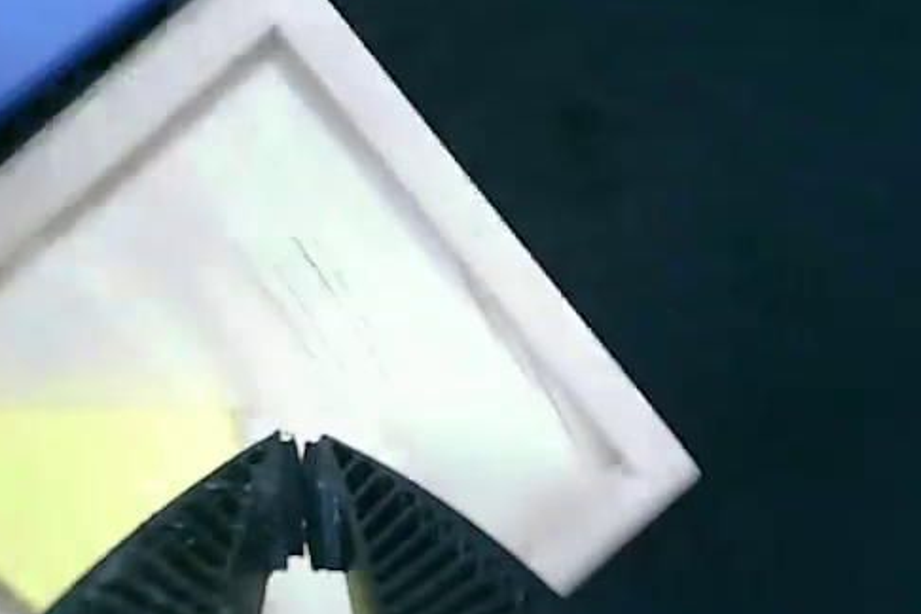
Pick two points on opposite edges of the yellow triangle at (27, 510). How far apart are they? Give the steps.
Physical size ≈ 3.6 cm
Endpoints: (27, 410), (27, 603)
Size in pixels = 603 − 410 = 193 px
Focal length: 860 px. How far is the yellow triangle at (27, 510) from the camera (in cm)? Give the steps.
Depth = focal length × physical size ÷ size in pixels = 860 × 3.6 ÷ 193 = 16.0 cm
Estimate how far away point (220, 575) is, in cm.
9.9
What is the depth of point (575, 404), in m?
0.170
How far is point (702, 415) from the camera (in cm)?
17.8
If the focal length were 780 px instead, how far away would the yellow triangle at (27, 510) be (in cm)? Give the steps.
Depth = focal length × physical size ÷ size in pixels = 780 × 3.6 ÷ 193 = 14.5 cm
